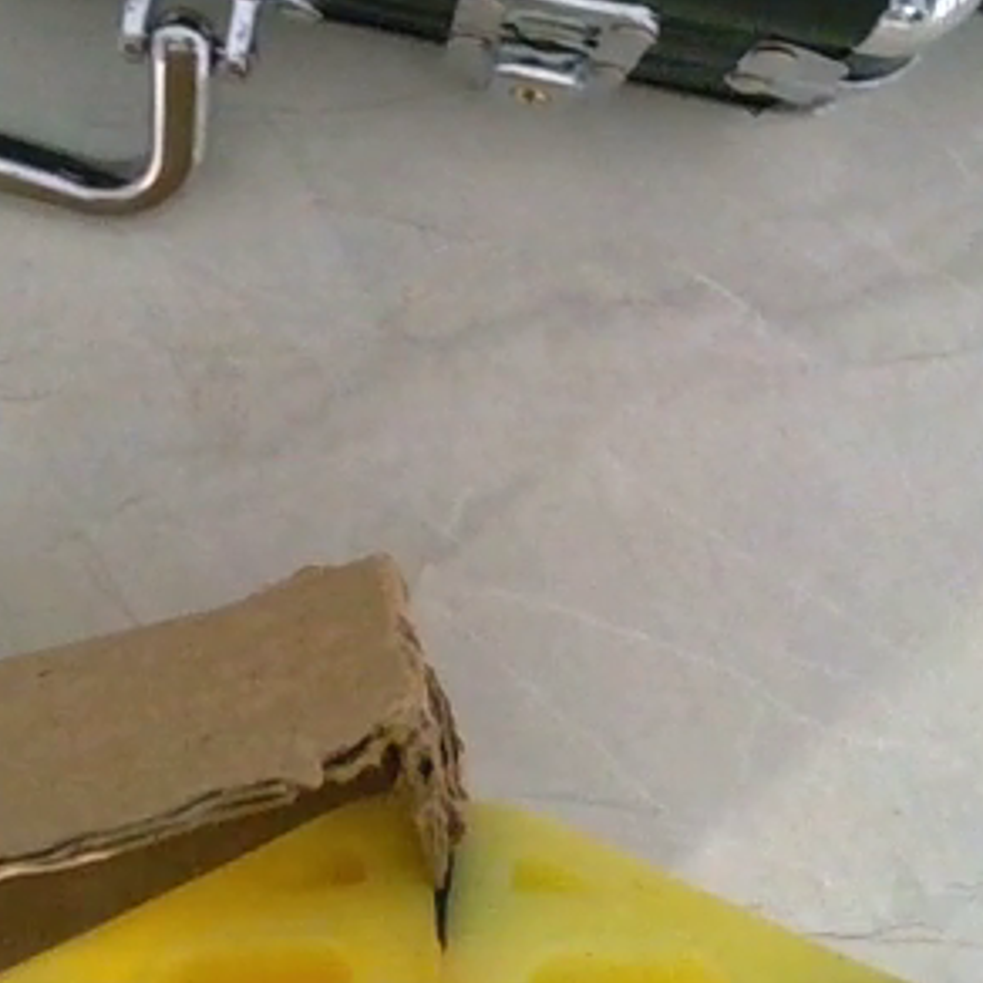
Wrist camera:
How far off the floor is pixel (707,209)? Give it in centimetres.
~0.0 cm

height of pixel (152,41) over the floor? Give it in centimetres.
~2.9 cm

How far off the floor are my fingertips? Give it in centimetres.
~12.7 cm

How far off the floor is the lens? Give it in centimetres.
~22.0 cm

